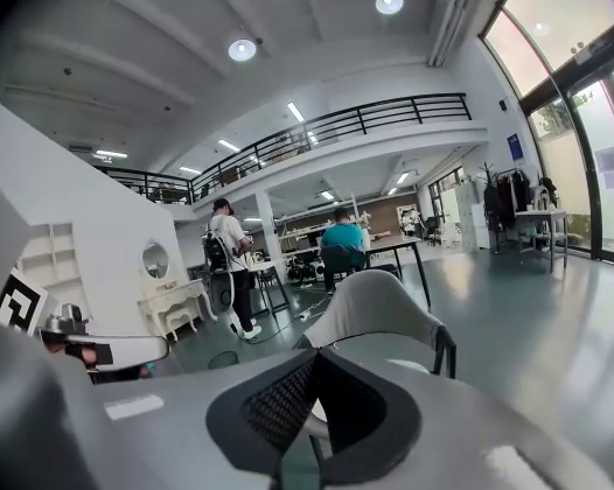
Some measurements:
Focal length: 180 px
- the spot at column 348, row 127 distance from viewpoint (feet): 11.8
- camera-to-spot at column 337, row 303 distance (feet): 2.3
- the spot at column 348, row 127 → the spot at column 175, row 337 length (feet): 17.0
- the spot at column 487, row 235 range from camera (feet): 8.8
